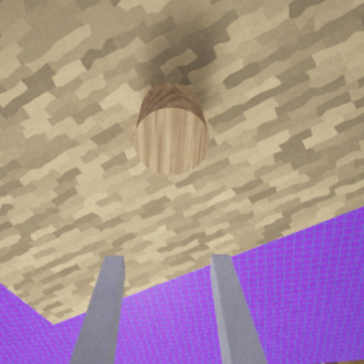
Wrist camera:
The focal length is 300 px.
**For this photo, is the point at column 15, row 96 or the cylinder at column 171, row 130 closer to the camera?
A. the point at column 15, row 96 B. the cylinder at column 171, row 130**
B

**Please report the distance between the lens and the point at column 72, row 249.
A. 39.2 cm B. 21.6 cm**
A

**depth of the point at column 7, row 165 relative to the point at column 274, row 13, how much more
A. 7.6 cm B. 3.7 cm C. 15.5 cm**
A

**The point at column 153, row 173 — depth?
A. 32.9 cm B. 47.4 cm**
A

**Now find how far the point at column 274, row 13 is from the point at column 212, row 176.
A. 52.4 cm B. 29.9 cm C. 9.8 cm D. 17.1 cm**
D

